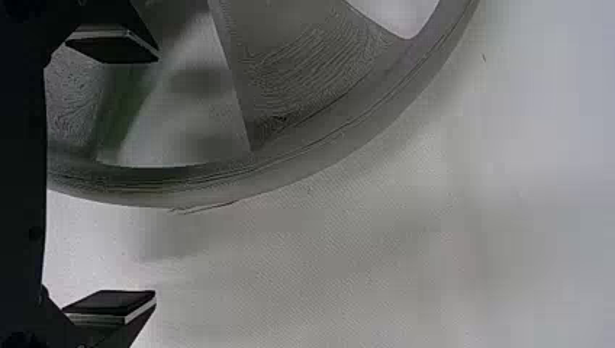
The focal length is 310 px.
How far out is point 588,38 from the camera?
0.173m

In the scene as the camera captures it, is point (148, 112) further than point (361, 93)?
Yes

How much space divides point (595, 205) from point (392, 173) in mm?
109

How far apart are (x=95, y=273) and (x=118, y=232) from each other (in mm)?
23

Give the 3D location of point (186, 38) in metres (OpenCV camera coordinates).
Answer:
(-0.066, -0.075, 0.168)

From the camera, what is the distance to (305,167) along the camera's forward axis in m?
0.130

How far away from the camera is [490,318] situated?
0.516 ft

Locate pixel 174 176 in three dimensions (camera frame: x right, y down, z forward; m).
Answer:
(-0.053, 0.000, 0.124)

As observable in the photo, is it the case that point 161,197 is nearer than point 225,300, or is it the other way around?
point 161,197

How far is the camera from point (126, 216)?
0.520 ft

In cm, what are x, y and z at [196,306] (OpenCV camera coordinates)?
(-5.6, 6.5, 15.5)

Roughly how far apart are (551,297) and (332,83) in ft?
0.511

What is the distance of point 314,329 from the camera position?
155mm

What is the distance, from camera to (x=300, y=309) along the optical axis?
0.156m

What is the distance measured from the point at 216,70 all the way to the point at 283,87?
0.142ft

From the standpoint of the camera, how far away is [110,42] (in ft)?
0.405

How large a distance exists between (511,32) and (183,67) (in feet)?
0.596

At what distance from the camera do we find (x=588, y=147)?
0.167 m

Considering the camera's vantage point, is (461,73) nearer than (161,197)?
No

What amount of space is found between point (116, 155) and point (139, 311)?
8.1cm

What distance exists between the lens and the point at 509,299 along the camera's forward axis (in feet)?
0.519
